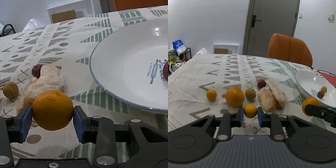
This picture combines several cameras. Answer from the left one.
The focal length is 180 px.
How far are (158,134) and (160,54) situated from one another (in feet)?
0.703

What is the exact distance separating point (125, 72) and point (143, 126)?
168 mm

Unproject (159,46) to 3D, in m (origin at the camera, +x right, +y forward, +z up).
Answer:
(0.128, 0.276, 0.058)

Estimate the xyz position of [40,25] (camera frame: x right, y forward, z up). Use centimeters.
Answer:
(-42.3, 167.9, 58.1)

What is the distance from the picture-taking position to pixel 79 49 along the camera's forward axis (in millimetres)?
342

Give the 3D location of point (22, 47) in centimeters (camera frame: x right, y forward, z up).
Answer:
(-16.0, 44.3, 9.6)

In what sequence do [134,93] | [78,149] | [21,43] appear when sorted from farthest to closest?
[21,43] > [134,93] > [78,149]

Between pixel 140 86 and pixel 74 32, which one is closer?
pixel 140 86

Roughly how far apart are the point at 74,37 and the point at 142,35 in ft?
0.550

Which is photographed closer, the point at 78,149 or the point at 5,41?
the point at 78,149

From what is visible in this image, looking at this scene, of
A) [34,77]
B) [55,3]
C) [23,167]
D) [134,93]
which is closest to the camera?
[23,167]

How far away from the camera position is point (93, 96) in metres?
0.234

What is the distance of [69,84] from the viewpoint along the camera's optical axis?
0.267 meters

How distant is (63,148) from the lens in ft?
0.597

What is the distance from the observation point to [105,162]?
0.200 ft

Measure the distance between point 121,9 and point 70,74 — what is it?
17.64 inches

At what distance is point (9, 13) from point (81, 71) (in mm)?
1848

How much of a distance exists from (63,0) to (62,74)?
1.557 m

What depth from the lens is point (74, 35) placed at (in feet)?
1.335

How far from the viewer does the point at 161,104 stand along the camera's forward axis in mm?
192

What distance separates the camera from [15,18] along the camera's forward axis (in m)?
1.785

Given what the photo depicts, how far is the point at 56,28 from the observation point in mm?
493

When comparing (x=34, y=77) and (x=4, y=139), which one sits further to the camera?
(x=34, y=77)
